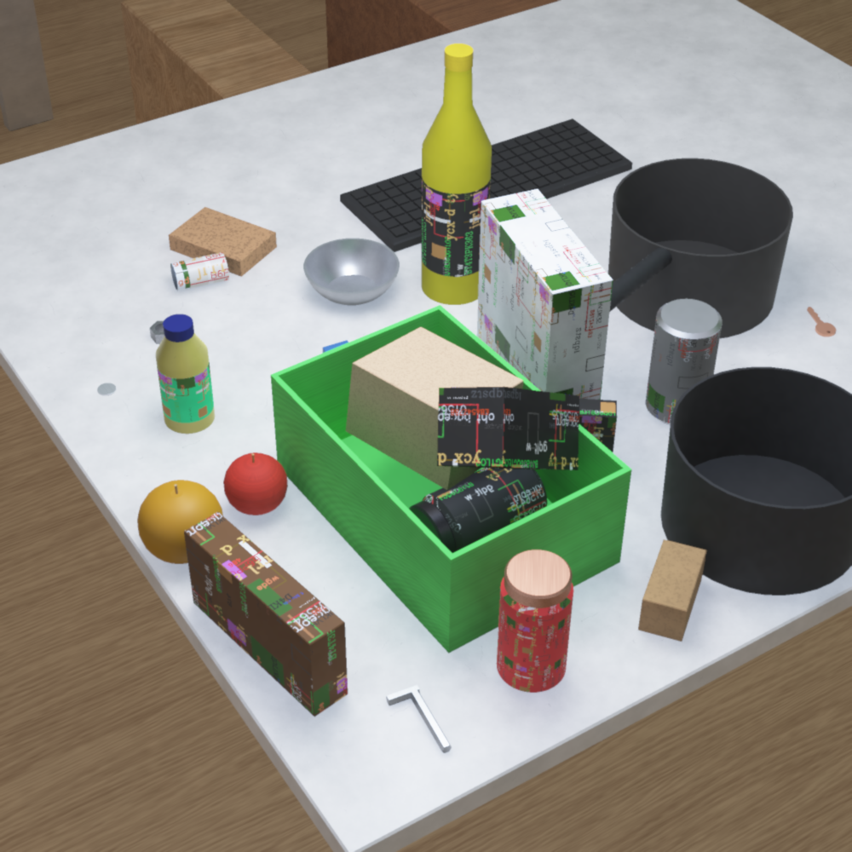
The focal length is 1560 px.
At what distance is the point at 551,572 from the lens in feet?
4.277

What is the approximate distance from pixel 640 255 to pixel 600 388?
0.213 m

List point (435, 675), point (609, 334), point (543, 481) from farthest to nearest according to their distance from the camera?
point (609, 334), point (543, 481), point (435, 675)

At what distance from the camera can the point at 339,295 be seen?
1749 mm

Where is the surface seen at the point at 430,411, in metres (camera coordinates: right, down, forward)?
(0.004, -0.014, 1.430)

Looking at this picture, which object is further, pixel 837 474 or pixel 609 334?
pixel 609 334

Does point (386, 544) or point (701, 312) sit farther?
point (701, 312)

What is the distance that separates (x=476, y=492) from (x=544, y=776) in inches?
35.19

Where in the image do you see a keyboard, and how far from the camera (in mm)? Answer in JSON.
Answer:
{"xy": [513, 171], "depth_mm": 1978}

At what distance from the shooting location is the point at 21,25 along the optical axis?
3420 millimetres

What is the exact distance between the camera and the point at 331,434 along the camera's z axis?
1440 millimetres

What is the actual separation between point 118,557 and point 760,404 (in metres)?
1.316

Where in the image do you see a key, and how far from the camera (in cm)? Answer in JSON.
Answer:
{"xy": [821, 325], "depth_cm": 176.2}

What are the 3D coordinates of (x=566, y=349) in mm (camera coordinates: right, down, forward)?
(136, -74, 1517)

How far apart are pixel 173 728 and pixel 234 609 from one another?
3.194 ft

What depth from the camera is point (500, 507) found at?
1.454 meters

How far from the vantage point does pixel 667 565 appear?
1.426 m

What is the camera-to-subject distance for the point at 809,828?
2.160 meters

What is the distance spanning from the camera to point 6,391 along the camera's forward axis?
2.860 meters
